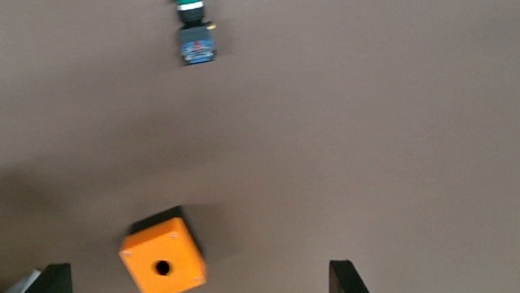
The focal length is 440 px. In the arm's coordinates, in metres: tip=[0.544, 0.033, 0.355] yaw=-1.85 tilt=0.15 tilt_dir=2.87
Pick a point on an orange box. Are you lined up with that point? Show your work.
Orange box: pixel (161, 255)
Going straight down, the gripper lands at: (217, 80)
Error right in the picture ≈ -0.066 m
Error up in the picture ≈ -0.193 m
Picture right, in the arm's axes = (cos(yaw), sin(yaw)) = (cos(-1.85), sin(-1.85)) = (-0.276, -0.961)
Picture up, in the arm's axes = (-sin(yaw), cos(yaw)) = (0.961, -0.276)
Move = error right × picture right + error up × picture up = -0.066 × (-0.276, -0.961) + (-0.193) × (0.961, -0.276) = (-0.167, 0.117) m
Target = tip + move = (0.544, 0.033) + (-0.167, 0.117) = (0.377, 0.150) m
Distance to move = √((-0.167)² + 0.117²) = 0.204 m
Lined up (within 0.02 m)? 0.204 ≥ 0.02, so no
